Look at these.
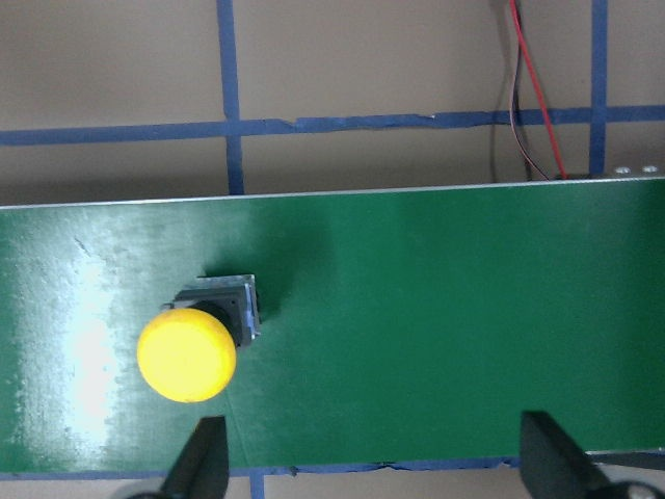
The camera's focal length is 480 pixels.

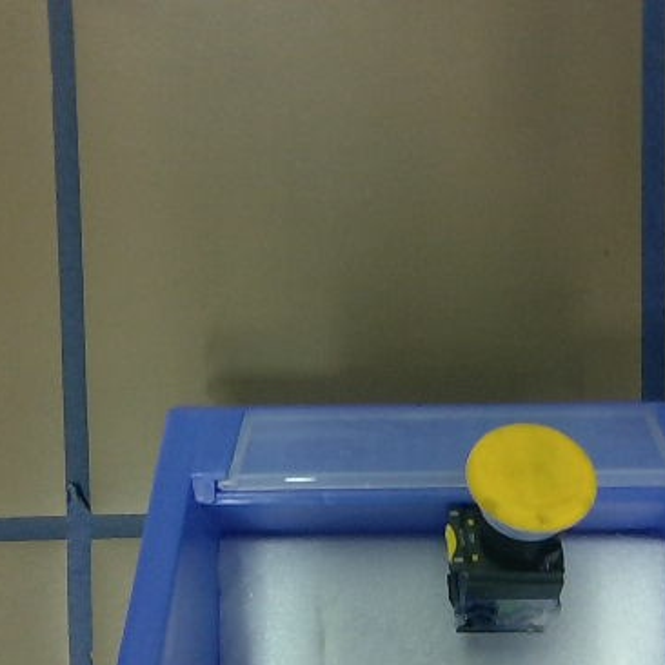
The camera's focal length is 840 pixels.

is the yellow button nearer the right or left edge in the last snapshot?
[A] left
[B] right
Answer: [B] right
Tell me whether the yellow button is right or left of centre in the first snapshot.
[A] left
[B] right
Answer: [A] left
